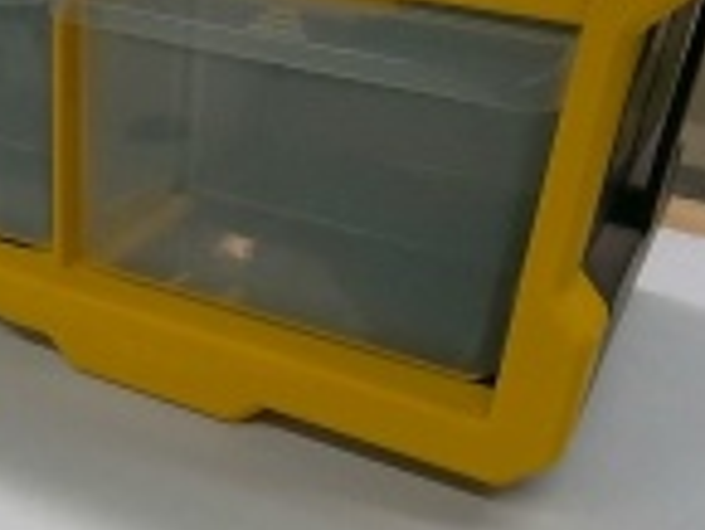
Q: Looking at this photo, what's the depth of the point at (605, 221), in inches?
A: 10.2
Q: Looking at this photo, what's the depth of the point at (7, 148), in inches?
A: 11.0
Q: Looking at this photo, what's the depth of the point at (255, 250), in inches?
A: 10.3
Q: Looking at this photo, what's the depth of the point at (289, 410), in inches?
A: 10.0
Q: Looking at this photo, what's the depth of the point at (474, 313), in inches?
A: 9.7
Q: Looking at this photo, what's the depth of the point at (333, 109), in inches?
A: 9.4
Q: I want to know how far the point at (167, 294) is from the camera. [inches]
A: 10.6
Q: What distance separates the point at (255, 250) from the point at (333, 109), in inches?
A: 1.6
